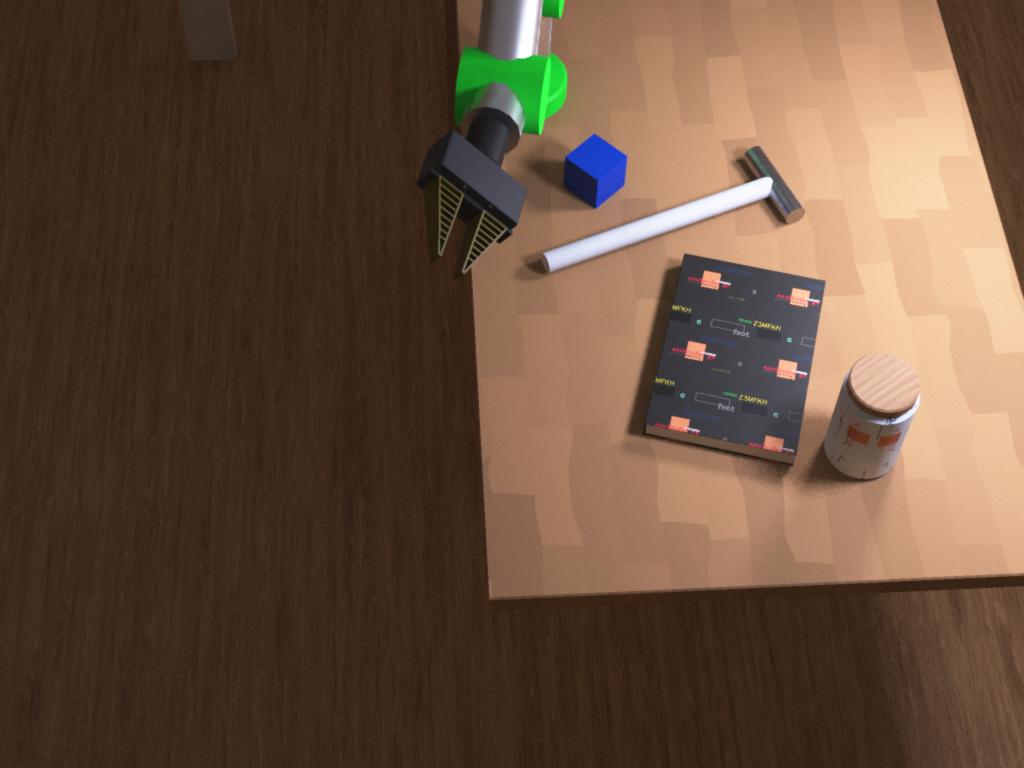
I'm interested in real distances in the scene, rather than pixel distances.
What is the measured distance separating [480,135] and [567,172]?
32.6 centimetres

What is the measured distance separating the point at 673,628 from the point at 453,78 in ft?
3.371

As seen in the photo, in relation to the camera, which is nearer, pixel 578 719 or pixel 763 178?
pixel 763 178

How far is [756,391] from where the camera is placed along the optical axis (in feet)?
5.958

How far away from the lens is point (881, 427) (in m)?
1.686

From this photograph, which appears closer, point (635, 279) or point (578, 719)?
point (635, 279)

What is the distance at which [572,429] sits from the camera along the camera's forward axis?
1812 millimetres

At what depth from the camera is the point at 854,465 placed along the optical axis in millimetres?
1756

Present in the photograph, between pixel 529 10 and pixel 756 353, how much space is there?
463mm

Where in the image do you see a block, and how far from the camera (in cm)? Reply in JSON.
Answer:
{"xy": [595, 171], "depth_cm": 195.4}

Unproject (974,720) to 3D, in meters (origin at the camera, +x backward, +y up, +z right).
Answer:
(-2.458, -0.512, 0.703)

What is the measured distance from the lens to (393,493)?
266.8 cm

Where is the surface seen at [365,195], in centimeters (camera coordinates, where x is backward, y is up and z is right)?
(-302.5, 35.3, -27.4)

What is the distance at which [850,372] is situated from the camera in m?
1.694

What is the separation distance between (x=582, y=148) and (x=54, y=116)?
5.003ft

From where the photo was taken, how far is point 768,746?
243.1 cm

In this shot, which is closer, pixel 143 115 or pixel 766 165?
pixel 766 165

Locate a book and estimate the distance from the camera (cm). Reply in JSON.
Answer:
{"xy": [736, 359], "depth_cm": 184.0}

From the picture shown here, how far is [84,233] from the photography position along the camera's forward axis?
9.733 ft
